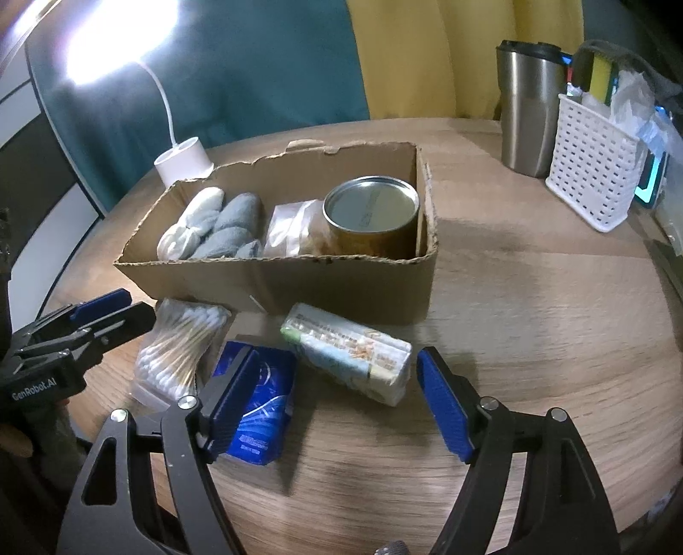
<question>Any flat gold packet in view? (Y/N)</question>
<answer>N.</answer>
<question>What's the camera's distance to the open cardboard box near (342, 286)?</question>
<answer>5.5 inches.</answer>
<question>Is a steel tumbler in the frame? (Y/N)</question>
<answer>Y.</answer>
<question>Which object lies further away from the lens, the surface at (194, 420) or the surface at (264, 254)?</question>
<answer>The surface at (264, 254).</answer>
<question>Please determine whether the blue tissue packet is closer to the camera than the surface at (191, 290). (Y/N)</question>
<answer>Y.</answer>
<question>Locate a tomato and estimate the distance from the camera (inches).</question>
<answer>No tomato in view, so I can't say.</answer>
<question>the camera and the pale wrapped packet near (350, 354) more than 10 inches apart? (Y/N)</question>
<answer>N.</answer>
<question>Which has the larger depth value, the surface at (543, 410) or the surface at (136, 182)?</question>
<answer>The surface at (136, 182).</answer>
